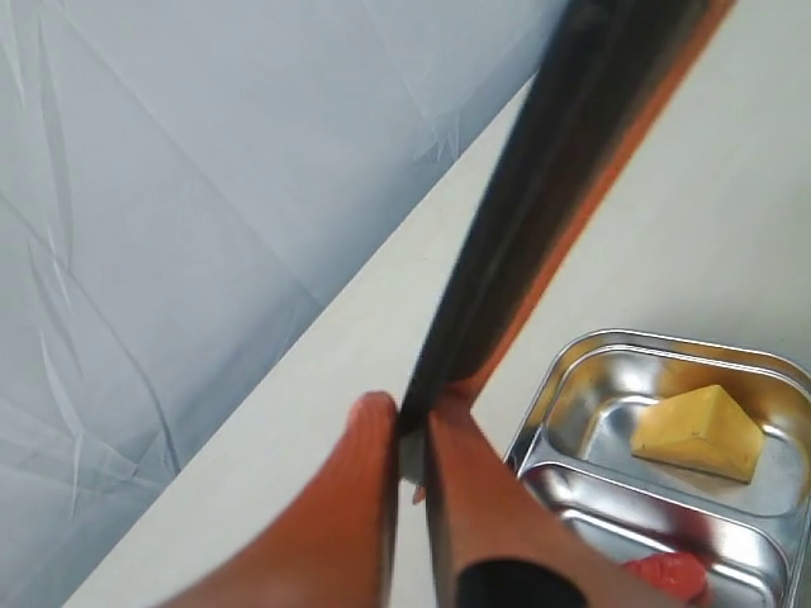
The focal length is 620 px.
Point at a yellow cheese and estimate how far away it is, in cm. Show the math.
Position in the image: (700, 431)
Edges: (691, 468), (710, 386)
Span in pixels = sqrt((710 - 691)^2 + (468 - 386)^2) = 84 px
Actual span: about 5.0 cm
Depth = focal length * actual span / span in pixels = 620 * 5.0 / 84 = 36.9 cm
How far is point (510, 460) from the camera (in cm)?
37.2
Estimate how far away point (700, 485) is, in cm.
36.5
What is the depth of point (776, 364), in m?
0.335
